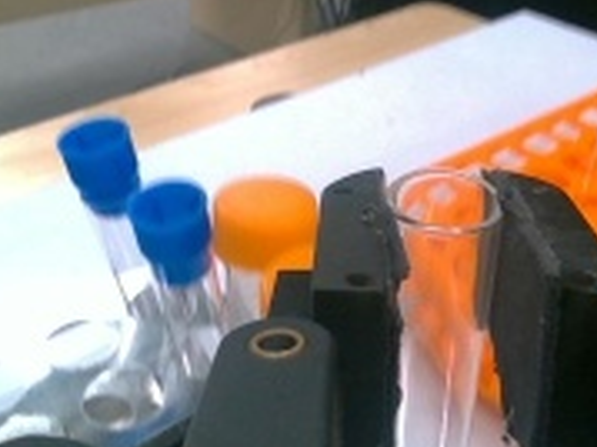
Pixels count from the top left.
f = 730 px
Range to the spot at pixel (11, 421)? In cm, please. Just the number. 16.6
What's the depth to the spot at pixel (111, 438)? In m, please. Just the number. 0.162
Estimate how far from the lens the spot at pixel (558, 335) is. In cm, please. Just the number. 7.8
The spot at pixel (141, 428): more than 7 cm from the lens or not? Yes
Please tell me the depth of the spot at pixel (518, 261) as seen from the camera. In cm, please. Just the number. 8.9
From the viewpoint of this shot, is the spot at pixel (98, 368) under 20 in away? Yes
